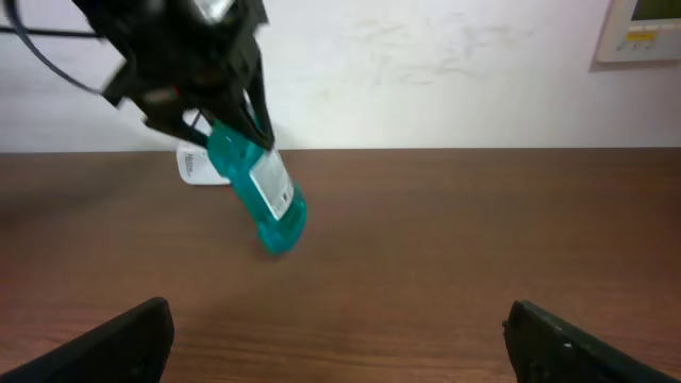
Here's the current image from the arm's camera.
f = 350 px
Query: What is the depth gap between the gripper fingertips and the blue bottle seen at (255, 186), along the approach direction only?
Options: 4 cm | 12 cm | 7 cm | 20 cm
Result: 20 cm
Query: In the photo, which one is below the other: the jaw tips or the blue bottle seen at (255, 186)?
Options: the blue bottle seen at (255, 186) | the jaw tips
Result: the jaw tips
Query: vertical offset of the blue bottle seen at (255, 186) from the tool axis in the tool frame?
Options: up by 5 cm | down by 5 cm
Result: down by 5 cm
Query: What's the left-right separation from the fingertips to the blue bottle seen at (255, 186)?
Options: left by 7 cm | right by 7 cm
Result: left by 7 cm
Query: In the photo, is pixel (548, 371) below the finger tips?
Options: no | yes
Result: yes
